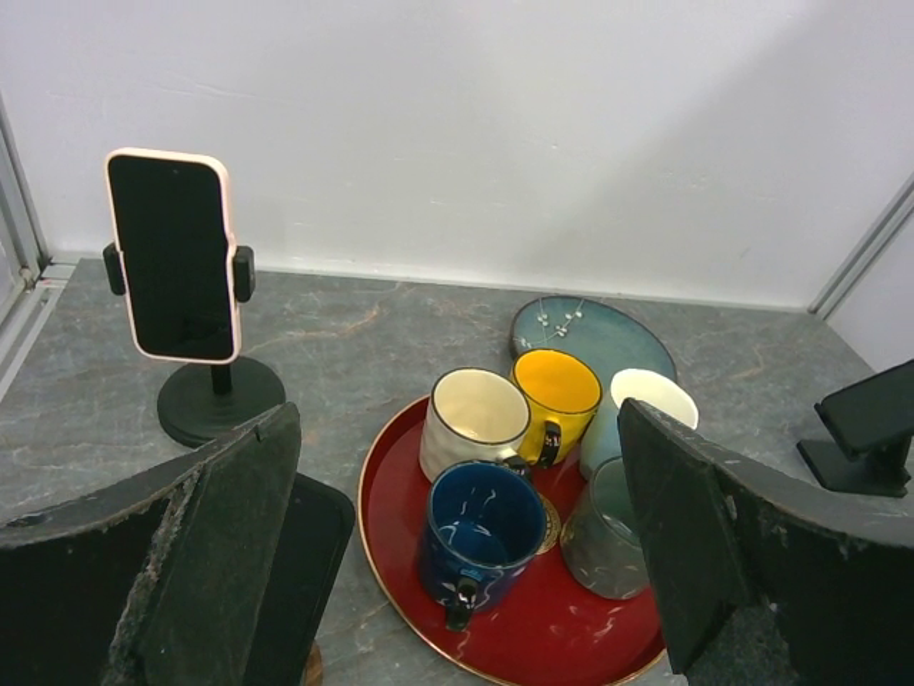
Which image direction, left or right, takes a centred tool toward the pink phone? left
Which side, left or right, should the arm veer to deliberately nudge the pink phone? left
